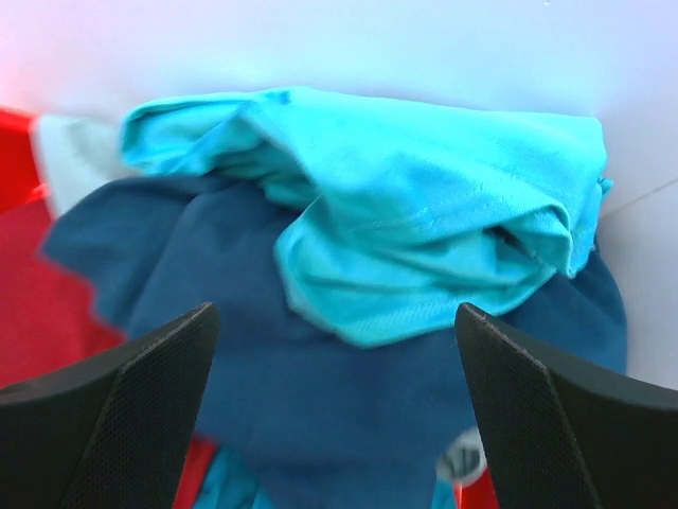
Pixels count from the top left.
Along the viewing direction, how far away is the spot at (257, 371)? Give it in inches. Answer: 9.8 inches
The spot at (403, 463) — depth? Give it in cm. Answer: 24.0 centimetres
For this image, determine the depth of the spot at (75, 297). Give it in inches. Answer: 10.3 inches
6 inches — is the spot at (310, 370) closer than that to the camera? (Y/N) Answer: N
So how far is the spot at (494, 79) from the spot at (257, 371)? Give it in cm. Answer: 20.5 centimetres
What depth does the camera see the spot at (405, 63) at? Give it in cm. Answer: 20.6 centimetres
